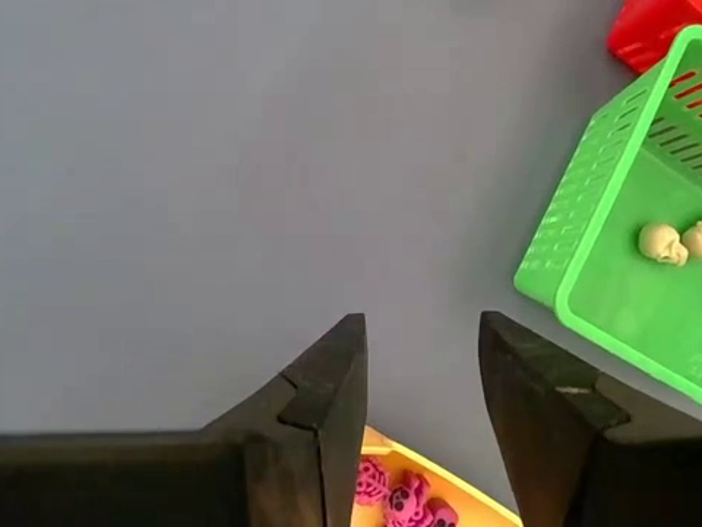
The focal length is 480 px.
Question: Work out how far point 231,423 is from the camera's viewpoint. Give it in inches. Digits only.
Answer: 2.4

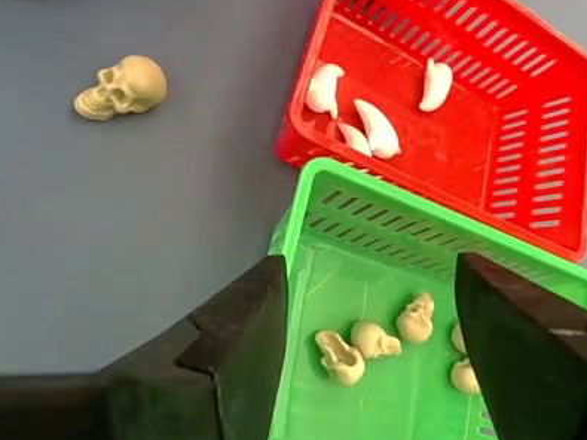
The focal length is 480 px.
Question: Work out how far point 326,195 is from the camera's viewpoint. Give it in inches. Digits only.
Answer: 7.1

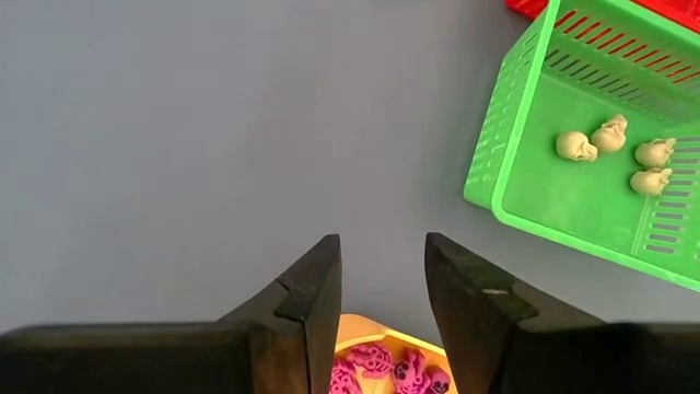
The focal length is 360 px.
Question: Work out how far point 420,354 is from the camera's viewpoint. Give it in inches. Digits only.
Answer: 7.5

